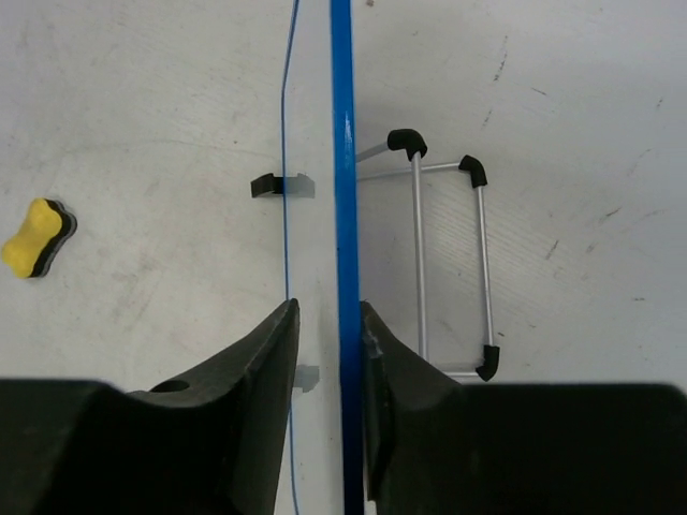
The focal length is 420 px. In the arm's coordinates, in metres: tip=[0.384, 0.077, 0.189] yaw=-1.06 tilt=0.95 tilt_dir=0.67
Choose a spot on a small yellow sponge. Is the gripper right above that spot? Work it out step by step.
Small yellow sponge: at (29, 251)
Where the gripper would land: (385, 296)
Gap right in the image ≈ -0.317 m
Gap up in the image ≈ 0.034 m
Image right, in the arm's axes = (cos(yaw), sin(yaw)) = (cos(-1.06), sin(-1.06)) = (0.489, -0.872)
Image up, in the arm's axes = (-sin(yaw), cos(yaw)) = (0.872, 0.489)
Move = gap right · image right + gap up · image up = -0.317 · (0.489, -0.872) + 0.034 · (0.872, 0.489) = (-0.125, 0.293) m
New position = tip + move = (0.384, 0.077) + (-0.125, 0.293) = (0.259, 0.370) m
Distance to move = √((-0.125)² + 0.293²) = 0.319 m
Lined up (within 0.02 m)? 0.319 ≥ 0.02, so no
